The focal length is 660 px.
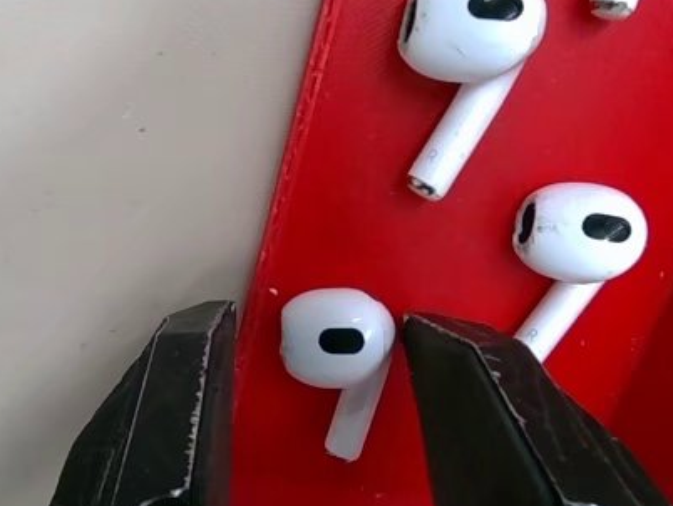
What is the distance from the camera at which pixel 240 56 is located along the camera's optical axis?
92mm

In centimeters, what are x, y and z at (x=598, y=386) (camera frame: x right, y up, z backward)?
(4.5, -2.3, -11.7)

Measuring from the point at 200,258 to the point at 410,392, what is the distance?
4.0 cm

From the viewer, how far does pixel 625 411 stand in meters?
0.116

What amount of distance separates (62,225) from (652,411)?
0.321 ft

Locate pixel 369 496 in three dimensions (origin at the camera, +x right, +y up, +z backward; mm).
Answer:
(5, -39, -104)

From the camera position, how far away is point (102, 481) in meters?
0.060

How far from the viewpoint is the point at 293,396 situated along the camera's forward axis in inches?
4.17

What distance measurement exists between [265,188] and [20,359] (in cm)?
4.6

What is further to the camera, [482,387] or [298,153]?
[298,153]

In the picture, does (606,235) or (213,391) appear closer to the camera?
(213,391)

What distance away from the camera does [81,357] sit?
0.099 m

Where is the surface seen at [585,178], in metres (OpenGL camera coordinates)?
(0.038, 0.011, -0.106)

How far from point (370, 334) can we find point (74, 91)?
0.053 metres

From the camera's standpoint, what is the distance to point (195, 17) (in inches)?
3.54

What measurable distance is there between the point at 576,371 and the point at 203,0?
8.4cm

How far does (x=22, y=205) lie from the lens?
9.1cm

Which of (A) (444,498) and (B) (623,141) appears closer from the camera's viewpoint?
(A) (444,498)

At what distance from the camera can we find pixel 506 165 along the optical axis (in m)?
0.103

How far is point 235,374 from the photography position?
0.103 metres

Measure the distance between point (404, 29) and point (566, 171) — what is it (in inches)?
1.34
